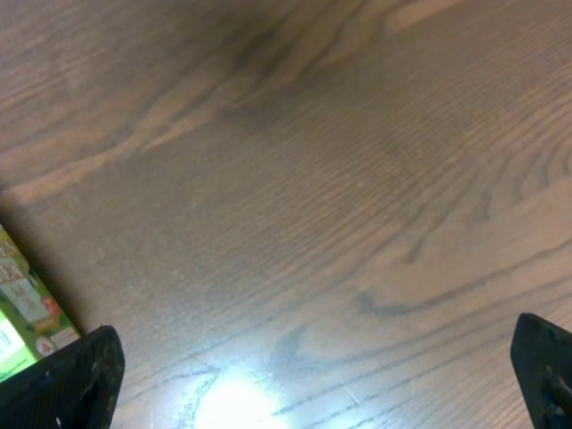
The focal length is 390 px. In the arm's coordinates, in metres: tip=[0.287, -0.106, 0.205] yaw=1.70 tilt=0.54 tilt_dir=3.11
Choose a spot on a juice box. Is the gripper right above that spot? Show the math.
Juice box: pixel (0, 323)
Going straight down, the gripper lands at: (283, 283)
Gap right in the image ≈ -0.175 m
Gap up in the image ≈ -0.021 m
Image right, in the arm's axes = (cos(yaw), sin(yaw)) = (cos(1.70), sin(1.70)) = (-0.129, 0.992)
Image up, in the arm's axes = (-sin(yaw), cos(yaw)) = (-0.992, -0.129)
Move = gap right · image right + gap up · image up = -0.175 · (-0.129, 0.992) + (-0.021) · (-0.992, -0.129) = (0.043, -0.171) m
Goal = tip + move = (0.287, -0.106) + (0.043, -0.171) = (0.330, -0.277) m
Length of the move = √(0.043² + (-0.171)²) = 0.176 m
Lined up (within 0.02 m)? 0.176 ≥ 0.02, so no
